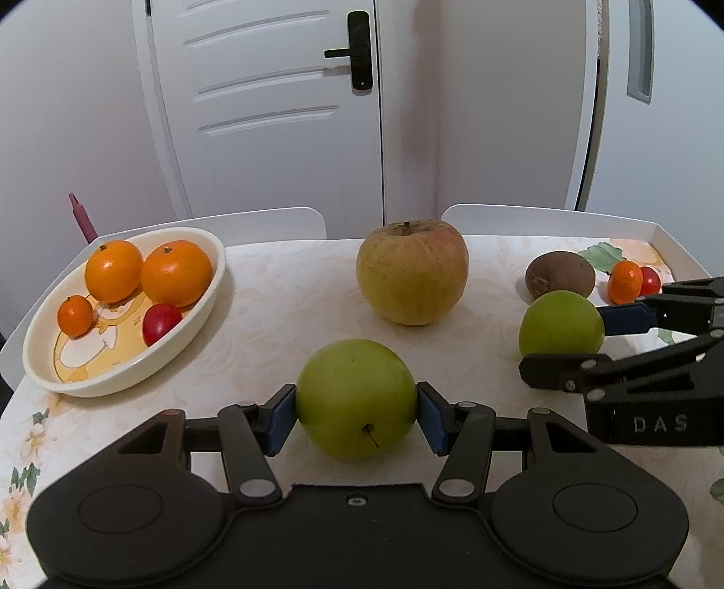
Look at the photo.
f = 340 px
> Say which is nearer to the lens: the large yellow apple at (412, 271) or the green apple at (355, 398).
The green apple
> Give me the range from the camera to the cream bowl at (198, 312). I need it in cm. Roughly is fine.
20 centimeters
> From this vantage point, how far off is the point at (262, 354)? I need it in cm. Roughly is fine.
21 centimeters
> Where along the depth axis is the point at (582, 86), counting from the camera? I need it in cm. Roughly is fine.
25 centimeters
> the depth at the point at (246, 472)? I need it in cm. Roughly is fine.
7 centimeters
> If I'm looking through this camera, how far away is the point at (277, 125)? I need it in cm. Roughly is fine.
99 centimeters
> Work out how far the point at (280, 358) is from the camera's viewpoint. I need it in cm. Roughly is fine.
21 centimeters
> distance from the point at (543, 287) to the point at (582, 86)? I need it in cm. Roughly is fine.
26 centimeters
